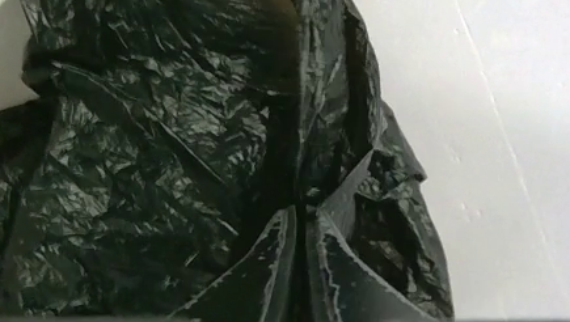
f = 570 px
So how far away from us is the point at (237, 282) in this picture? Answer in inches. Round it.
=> 4 in.
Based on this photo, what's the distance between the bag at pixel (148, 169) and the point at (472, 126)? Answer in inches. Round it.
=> 15 in.
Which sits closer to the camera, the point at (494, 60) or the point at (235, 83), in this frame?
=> The point at (235, 83).
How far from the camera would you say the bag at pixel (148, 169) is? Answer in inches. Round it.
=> 7 in.
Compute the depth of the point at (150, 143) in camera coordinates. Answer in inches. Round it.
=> 7 in.
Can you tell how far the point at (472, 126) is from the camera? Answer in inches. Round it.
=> 19 in.
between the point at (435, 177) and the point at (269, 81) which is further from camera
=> The point at (435, 177).
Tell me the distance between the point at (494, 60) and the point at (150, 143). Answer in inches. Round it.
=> 14 in.
